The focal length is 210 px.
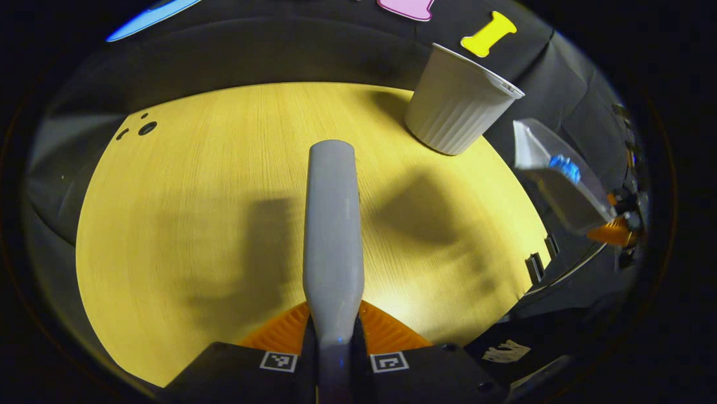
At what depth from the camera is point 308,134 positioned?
0.292m

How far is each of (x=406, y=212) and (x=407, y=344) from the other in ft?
0.646

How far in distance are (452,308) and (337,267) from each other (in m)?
0.197

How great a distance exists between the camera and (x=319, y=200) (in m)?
0.122

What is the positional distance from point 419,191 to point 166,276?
34.1 centimetres

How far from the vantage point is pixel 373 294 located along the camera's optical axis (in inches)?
7.64

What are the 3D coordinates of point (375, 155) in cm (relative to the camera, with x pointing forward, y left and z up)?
(30.5, -2.7, 8.0)

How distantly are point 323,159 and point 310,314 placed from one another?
0.116m

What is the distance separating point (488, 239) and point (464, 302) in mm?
123

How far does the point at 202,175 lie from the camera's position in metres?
0.206

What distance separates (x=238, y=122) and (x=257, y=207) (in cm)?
18.4

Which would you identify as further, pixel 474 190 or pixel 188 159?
pixel 474 190

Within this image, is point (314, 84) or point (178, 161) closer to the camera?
point (178, 161)

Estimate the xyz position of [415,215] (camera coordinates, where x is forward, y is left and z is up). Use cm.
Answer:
(26.4, -7.5, -2.0)

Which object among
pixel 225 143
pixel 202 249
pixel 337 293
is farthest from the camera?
pixel 225 143

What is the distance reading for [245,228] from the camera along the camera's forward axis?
191 mm

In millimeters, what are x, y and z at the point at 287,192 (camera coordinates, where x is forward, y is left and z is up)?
(230, 82, 12)

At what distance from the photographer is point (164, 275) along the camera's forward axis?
0.434 feet

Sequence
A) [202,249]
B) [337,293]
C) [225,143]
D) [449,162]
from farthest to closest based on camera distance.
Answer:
[449,162]
[225,143]
[202,249]
[337,293]

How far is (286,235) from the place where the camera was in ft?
0.663

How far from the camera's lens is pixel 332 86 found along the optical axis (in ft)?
1.325

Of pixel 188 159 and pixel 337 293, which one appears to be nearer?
pixel 337 293

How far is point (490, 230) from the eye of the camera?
0.965 feet
